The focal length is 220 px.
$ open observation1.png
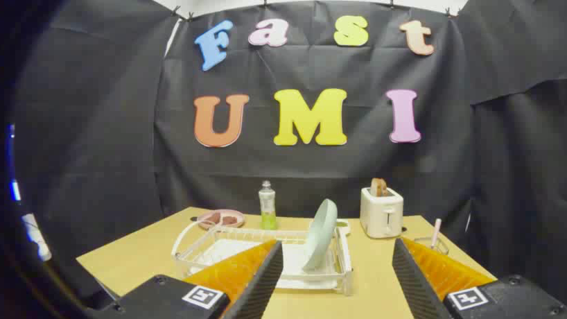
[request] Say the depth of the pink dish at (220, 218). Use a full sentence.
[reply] The camera's distance to the pink dish at (220, 218) comes out to 92.0 centimetres.
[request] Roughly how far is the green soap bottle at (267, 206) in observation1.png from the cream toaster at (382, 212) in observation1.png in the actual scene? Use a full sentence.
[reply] Measured point to point, the green soap bottle at (267, 206) in observation1.png and the cream toaster at (382, 212) in observation1.png are 42.5 centimetres apart.
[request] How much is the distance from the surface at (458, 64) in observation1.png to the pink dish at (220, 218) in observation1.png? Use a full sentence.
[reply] The segment joining the surface at (458, 64) in observation1.png and the pink dish at (220, 218) in observation1.png has a length of 151.8 centimetres.
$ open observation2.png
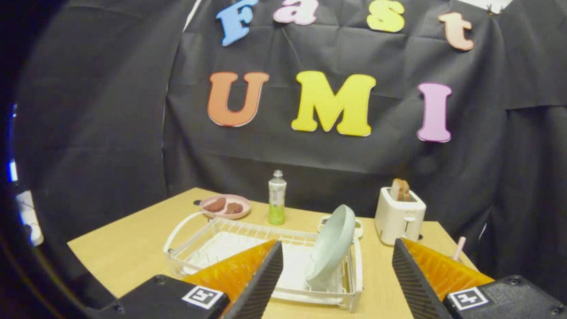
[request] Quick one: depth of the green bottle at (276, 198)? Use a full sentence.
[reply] The camera is separated from the green bottle at (276, 198) by 78.2 centimetres.
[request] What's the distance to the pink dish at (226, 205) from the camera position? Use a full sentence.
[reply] The pink dish at (226, 205) appears at a camera distance of 88.8 centimetres.
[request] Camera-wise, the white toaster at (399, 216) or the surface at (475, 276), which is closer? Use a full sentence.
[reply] Weighing the white toaster at (399, 216) against the surface at (475, 276) for camera distance, the nearer is the surface at (475, 276).
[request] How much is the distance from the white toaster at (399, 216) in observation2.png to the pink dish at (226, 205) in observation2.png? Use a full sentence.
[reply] Measured in 3D, the distance from the white toaster at (399, 216) in observation2.png to the pink dish at (226, 205) in observation2.png is 65.7 centimetres.
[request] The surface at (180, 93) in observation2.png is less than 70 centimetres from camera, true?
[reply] no
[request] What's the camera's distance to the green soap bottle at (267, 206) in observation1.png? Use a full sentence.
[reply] Looking through the camera, the green soap bottle at (267, 206) in observation1.png is about 85.1 centimetres away.
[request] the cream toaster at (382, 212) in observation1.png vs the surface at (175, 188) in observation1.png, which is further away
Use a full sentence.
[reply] For the cream toaster at (382, 212) in observation1.png versus the surface at (175, 188) in observation1.png, the deeper object is the surface at (175, 188) in observation1.png.
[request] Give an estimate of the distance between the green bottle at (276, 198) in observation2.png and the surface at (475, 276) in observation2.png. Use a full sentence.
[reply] The distance from the green bottle at (276, 198) in observation2.png to the surface at (475, 276) in observation2.png is 73.6 centimetres.
